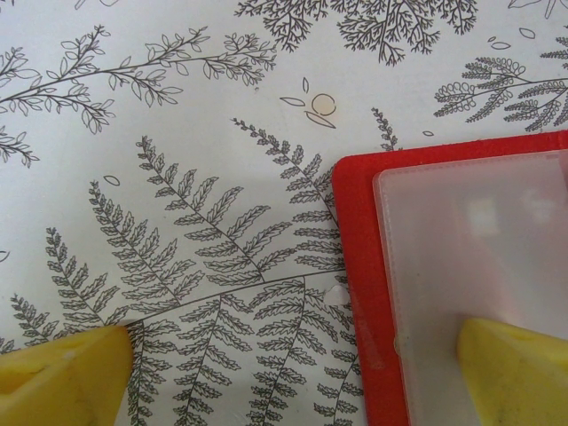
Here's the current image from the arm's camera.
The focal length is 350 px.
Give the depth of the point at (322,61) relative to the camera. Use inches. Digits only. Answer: 4.3
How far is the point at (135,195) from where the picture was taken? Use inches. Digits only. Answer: 4.0
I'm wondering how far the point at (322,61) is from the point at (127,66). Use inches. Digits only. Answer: 2.4
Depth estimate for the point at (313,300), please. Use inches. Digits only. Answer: 3.9
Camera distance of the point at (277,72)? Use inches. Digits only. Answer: 4.3
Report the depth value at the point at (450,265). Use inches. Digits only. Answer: 3.9
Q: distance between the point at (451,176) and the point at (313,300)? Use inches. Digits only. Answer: 2.1
